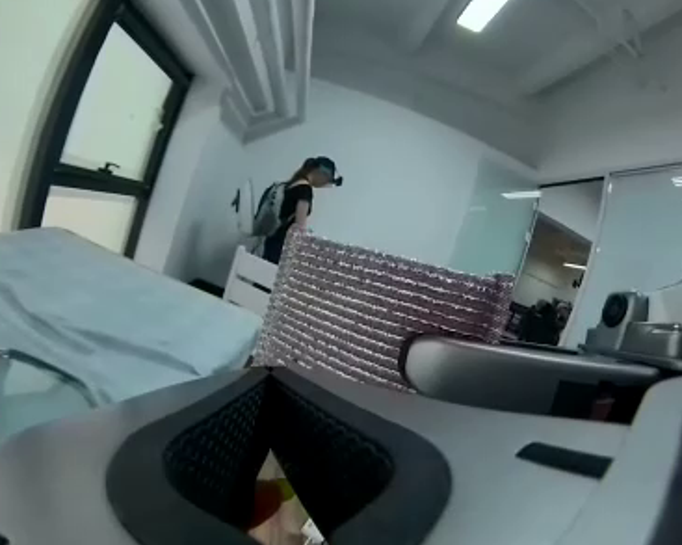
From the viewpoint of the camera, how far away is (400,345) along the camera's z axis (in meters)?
0.129

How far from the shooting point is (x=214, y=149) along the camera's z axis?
1.727m

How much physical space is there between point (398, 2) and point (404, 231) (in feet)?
6.785

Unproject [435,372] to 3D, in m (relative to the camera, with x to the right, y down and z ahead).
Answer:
(0.038, 0.040, 0.112)

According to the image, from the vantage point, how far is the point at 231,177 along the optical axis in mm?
2311

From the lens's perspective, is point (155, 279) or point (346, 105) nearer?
point (155, 279)

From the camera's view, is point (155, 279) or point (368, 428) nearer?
point (368, 428)

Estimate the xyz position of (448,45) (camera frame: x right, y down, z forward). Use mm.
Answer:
(1201, -2156, 2274)

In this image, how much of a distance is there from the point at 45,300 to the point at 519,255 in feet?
11.928

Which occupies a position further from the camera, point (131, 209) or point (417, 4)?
point (417, 4)

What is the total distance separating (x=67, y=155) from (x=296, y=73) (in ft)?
4.885

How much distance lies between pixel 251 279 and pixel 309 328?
41.26 inches

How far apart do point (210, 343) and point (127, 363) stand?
0.192m

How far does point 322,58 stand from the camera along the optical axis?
2325 mm

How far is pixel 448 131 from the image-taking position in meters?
2.629

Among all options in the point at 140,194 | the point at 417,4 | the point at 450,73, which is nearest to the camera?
the point at 140,194

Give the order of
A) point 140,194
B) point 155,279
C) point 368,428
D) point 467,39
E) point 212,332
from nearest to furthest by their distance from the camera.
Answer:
point 368,428, point 212,332, point 155,279, point 140,194, point 467,39

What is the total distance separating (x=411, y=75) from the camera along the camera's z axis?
2474 millimetres

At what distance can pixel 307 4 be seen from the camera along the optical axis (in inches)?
36.26

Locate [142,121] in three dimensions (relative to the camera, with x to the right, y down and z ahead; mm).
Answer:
(-1123, -862, 1201)

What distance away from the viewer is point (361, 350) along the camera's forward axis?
0.434ft

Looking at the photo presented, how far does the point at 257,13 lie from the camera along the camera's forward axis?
1.015 metres

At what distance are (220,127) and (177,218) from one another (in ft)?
2.380
